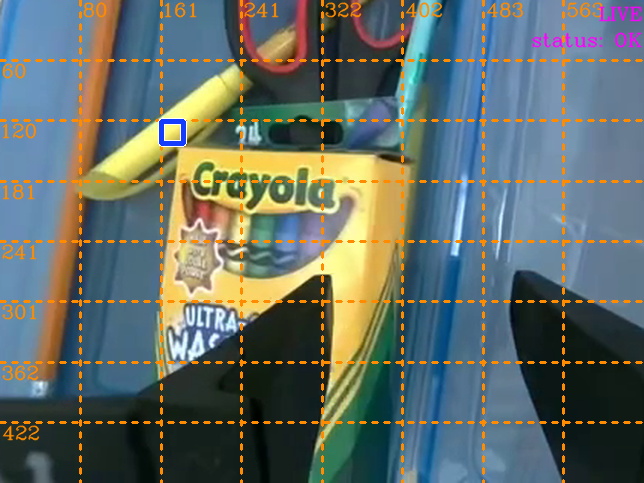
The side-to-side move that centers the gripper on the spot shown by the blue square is 75mm to the left.
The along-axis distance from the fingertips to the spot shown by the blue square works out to 61mm.
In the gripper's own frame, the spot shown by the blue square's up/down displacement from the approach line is 23mm up.
